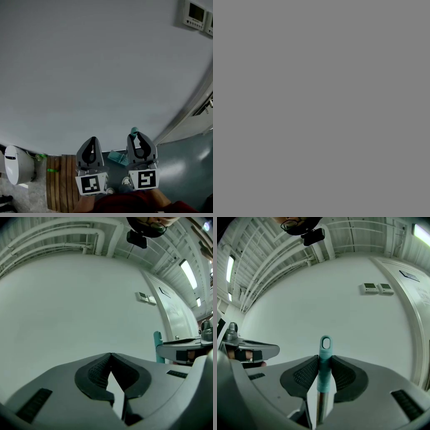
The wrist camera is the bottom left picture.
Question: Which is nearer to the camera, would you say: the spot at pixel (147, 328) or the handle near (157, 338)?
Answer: the handle near (157, 338)

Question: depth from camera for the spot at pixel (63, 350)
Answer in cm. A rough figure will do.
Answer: ~22 cm

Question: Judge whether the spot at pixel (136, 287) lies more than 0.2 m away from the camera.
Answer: yes

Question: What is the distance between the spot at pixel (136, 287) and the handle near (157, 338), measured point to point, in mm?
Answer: ~517 mm

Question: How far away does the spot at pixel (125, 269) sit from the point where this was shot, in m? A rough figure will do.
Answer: ~0.59 m

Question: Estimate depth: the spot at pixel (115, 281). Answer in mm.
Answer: ~438 mm

